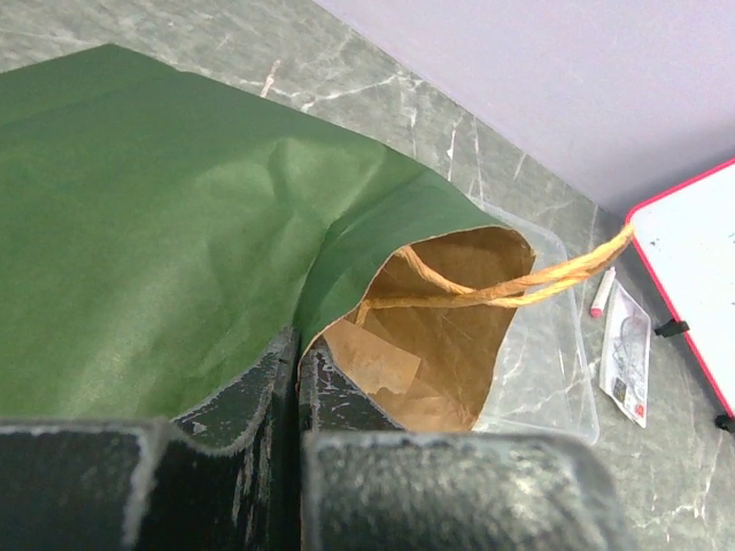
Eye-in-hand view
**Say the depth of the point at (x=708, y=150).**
about 66.1 cm

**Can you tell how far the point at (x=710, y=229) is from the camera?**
about 64.8 cm

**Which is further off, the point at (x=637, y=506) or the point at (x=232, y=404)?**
the point at (x=637, y=506)

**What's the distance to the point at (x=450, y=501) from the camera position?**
about 3.2 cm

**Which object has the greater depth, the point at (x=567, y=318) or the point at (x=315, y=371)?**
the point at (x=567, y=318)

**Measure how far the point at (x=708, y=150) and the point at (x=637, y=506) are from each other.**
about 44.2 cm

